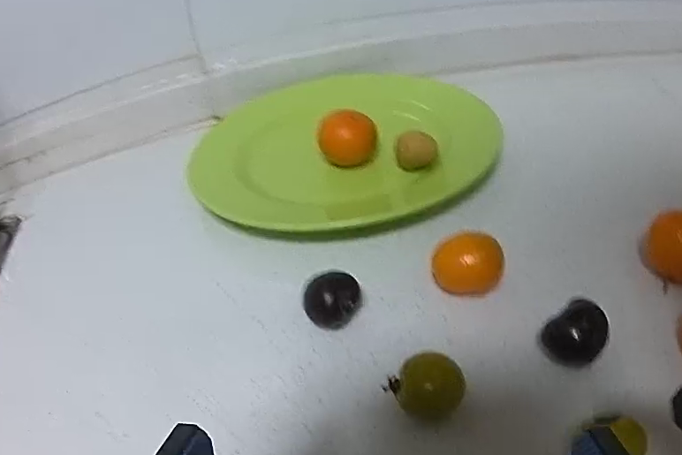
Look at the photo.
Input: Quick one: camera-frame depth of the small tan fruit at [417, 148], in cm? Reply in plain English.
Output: From the lens, the small tan fruit at [417, 148] is about 34.2 cm away.
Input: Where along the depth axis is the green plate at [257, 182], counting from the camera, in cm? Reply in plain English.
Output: From the viewpoint of this photo, the green plate at [257, 182] is 35.9 cm away.
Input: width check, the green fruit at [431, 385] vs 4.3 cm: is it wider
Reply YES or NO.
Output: NO
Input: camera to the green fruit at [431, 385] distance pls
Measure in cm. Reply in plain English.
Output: The distance from the camera to the green fruit at [431, 385] is 20.9 cm.
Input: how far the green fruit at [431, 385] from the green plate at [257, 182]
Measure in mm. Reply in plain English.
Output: Measured in 3D, the distance from the green fruit at [431, 385] to the green plate at [257, 182] is 215 mm.
